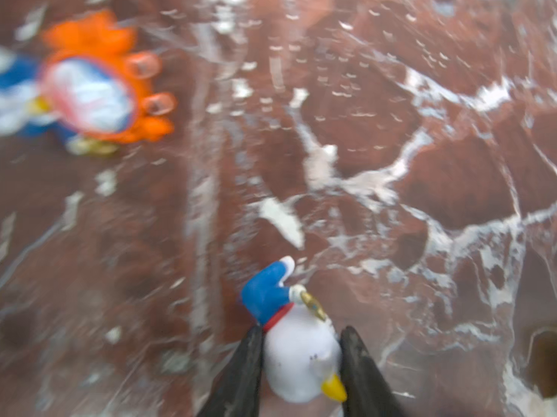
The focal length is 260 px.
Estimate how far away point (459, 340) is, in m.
0.146
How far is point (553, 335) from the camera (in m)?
0.168
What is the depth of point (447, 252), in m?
0.148
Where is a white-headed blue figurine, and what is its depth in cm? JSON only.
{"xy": [301, 339], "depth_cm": 8.3}
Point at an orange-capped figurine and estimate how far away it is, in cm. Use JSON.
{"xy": [94, 77], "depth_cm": 8.0}
